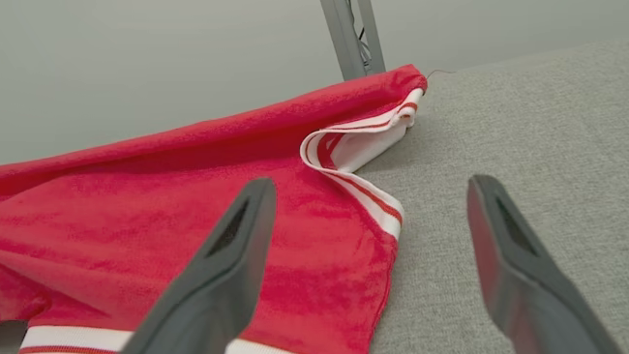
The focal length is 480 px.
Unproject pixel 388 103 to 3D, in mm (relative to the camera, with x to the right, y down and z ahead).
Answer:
(43, -43, 273)

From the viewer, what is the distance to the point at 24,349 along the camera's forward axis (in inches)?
8.74

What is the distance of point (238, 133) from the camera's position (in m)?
0.287

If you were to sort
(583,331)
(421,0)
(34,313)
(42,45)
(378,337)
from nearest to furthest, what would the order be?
(583,331), (378,337), (34,313), (421,0), (42,45)

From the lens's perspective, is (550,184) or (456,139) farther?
(456,139)

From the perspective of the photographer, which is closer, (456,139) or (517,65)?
(456,139)

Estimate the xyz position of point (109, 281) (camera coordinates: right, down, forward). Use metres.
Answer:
(-0.093, 0.048, 0.230)

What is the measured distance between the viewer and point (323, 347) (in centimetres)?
18.9

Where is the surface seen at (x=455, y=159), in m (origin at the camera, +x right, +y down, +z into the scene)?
(0.083, -0.010, 0.275)

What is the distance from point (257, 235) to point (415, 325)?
0.396ft

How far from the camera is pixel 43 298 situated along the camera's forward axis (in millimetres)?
246

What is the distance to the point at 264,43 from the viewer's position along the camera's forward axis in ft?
2.240

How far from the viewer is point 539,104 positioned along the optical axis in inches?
11.94

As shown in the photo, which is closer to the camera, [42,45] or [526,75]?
[526,75]

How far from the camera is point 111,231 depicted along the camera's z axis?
0.891ft

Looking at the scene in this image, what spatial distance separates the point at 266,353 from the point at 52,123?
747 millimetres

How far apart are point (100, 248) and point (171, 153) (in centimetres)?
6.7

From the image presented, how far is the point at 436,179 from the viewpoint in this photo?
0.263 metres

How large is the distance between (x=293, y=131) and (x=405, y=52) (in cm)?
43.7

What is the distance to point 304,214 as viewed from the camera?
0.835ft

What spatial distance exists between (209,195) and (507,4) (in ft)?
1.709

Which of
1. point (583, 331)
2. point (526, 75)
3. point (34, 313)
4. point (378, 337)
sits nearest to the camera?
point (583, 331)

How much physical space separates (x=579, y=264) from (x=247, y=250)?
0.160 meters
